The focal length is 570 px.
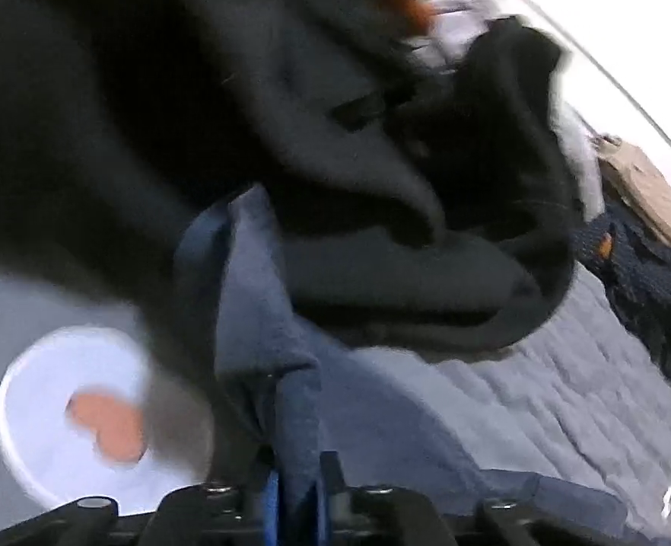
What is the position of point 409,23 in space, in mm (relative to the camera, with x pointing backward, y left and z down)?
(-368, -53, -175)

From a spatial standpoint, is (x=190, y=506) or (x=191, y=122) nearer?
(x=190, y=506)

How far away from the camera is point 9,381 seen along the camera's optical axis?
13.6cm

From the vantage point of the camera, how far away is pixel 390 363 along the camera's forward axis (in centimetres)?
26.4

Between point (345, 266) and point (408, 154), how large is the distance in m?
0.215

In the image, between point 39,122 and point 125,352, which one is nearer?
point 39,122

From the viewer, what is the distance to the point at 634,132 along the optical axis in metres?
1.513

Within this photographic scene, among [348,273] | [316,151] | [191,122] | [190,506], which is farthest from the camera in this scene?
[348,273]

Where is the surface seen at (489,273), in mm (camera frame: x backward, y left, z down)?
(-310, -86, -1)

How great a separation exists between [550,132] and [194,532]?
0.387 metres

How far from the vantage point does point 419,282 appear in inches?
10.26

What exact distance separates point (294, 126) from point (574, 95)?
1.658 meters

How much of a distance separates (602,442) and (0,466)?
0.404 metres

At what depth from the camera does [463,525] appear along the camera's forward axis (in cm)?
8.9

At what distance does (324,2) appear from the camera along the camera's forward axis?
0.974 feet

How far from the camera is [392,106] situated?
1.322ft

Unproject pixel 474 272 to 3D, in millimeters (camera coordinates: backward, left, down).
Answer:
(-298, -74, -1)

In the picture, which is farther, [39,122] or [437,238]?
[437,238]

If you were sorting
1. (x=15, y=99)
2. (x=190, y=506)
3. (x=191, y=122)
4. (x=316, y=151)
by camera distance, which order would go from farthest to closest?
(x=316, y=151) → (x=191, y=122) → (x=15, y=99) → (x=190, y=506)

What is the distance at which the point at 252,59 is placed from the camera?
0.164m

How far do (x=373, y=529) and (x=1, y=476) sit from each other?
9.4 cm

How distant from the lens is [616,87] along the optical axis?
151.7 cm

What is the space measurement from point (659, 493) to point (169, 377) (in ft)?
1.445
